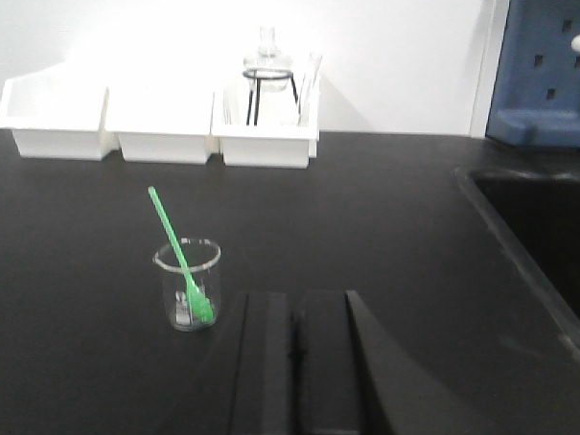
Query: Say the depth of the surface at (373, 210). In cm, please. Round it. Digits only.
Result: 59
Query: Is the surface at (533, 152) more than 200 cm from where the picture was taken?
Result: no
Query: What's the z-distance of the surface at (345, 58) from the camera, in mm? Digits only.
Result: 847
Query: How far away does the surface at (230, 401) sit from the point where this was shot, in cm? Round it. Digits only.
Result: 8
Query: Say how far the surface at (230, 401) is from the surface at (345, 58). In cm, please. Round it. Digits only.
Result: 84
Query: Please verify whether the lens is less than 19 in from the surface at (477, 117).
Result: no
